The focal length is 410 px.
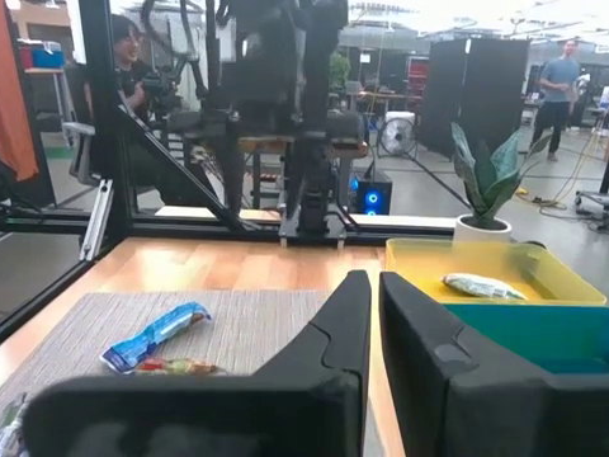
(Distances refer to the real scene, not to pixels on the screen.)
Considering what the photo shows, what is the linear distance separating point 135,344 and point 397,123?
5.255 metres

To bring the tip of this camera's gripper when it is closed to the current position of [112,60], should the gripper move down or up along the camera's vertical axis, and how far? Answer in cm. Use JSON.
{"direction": "up", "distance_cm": 29.7}

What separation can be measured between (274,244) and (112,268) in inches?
10.77

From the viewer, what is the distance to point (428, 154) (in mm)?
5527

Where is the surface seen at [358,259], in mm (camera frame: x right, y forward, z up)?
(97, 725, -55)

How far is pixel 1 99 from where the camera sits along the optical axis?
2.910m

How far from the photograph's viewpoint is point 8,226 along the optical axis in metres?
0.811

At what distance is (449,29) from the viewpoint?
487.0cm

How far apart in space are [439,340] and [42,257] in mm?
3137

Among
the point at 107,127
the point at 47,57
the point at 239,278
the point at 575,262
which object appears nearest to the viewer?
the point at 239,278

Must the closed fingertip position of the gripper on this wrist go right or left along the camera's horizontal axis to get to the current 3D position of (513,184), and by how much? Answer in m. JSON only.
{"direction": "right", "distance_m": 0.325}

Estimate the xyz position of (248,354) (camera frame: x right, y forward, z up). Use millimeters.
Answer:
(-63, 475, -144)

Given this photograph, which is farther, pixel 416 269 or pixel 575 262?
pixel 575 262

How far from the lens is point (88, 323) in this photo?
53.0cm

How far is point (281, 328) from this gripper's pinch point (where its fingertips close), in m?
0.432

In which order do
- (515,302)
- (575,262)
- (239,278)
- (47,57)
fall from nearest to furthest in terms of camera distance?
(515,302), (239,278), (575,262), (47,57)

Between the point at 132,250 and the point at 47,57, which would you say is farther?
the point at 47,57

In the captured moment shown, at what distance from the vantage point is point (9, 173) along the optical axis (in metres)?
0.821

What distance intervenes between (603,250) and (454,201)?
1.374 m

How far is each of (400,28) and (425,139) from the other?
1.401 meters

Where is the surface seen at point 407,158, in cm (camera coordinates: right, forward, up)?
(141.2, 547.8, 95.7)

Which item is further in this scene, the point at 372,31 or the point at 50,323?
the point at 372,31

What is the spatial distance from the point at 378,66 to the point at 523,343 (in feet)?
16.859

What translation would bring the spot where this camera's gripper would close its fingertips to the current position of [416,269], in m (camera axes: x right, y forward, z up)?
(0.169, 0.566, -0.051)

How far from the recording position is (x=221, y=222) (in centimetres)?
82.2

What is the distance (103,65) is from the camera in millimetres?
702

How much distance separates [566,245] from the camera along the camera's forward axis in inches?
121.66
